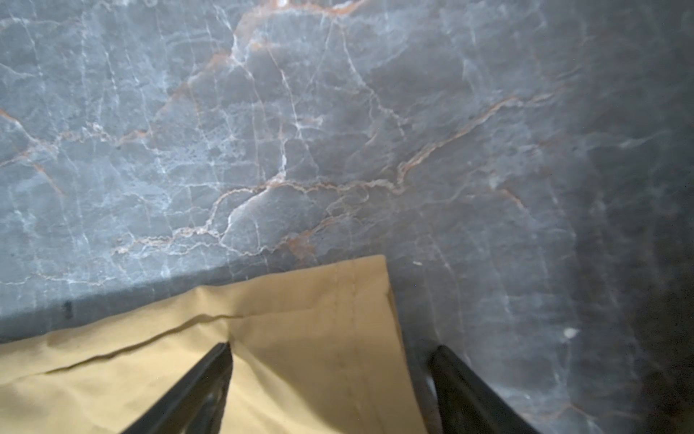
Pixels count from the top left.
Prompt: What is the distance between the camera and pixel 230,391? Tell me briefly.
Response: Seen from the camera, pixel 230,391 lies at a depth of 9.9 centimetres.

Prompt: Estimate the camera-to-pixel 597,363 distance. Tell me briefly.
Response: The z-distance from the camera to pixel 597,363 is 8.8 centimetres.

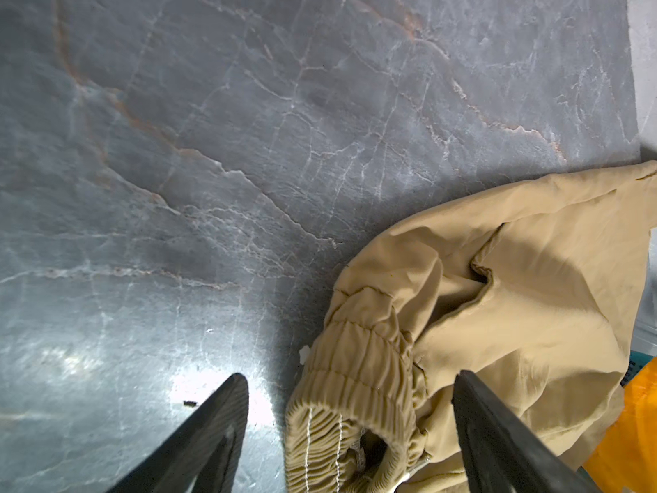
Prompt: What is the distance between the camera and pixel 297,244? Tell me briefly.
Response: Seen from the camera, pixel 297,244 lies at a depth of 12.7 centimetres.

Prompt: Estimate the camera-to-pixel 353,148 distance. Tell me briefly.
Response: The z-distance from the camera to pixel 353,148 is 12.5 centimetres.

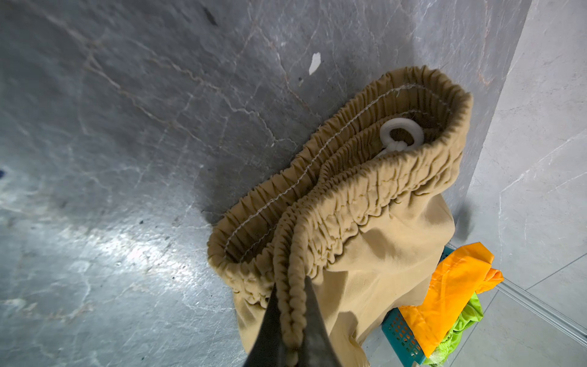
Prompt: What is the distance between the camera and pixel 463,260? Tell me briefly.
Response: Seen from the camera, pixel 463,260 lies at a depth of 49.9 centimetres.

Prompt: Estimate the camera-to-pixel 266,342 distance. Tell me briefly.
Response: The z-distance from the camera to pixel 266,342 is 6.1 centimetres.

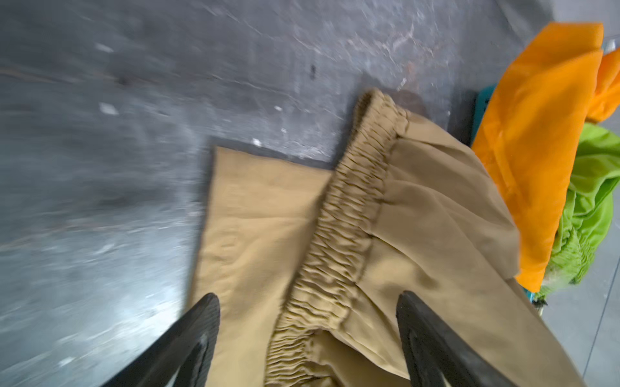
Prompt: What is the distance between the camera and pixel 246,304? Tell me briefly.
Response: Seen from the camera, pixel 246,304 lies at a depth of 15.5 centimetres.

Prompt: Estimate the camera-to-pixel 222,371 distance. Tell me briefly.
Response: The z-distance from the camera to pixel 222,371 is 15.2 centimetres.

